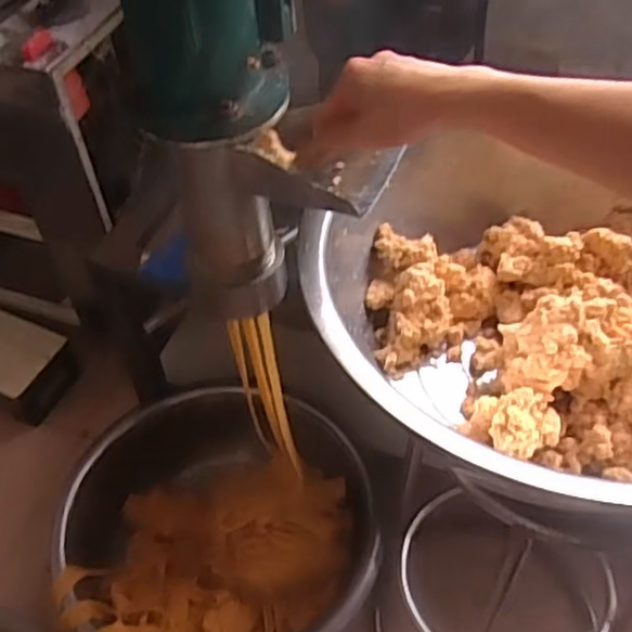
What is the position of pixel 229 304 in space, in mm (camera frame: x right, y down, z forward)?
(-95, -13, 792)

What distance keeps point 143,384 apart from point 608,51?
1026 mm

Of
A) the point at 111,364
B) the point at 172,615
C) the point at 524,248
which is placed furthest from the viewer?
the point at 111,364

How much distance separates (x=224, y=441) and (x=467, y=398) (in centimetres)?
82.8

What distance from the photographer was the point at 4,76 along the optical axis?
1151 millimetres

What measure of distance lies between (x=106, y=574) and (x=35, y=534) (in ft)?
1.232

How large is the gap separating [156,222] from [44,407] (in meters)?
0.641

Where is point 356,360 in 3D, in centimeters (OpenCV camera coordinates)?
(2.9, 3.2, 52.3)

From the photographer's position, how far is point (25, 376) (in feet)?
4.961

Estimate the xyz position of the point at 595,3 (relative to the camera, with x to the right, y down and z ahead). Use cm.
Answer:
(41.0, -45.7, 110.4)

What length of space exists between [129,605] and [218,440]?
34.5 cm

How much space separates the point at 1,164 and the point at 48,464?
636 millimetres

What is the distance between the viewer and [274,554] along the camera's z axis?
3.924 feet

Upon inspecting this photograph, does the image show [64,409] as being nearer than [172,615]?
No

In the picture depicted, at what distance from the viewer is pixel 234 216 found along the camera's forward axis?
730 mm

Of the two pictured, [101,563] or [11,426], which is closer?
[101,563]

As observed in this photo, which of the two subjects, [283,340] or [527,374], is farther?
[283,340]

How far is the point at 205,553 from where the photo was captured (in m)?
1.225

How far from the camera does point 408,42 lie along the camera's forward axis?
104.1 cm

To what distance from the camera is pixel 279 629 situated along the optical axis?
4.040 ft

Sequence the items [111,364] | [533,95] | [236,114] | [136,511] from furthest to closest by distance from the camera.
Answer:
[111,364], [136,511], [236,114], [533,95]

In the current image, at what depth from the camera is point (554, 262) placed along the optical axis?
696 millimetres

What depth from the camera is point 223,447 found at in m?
1.423
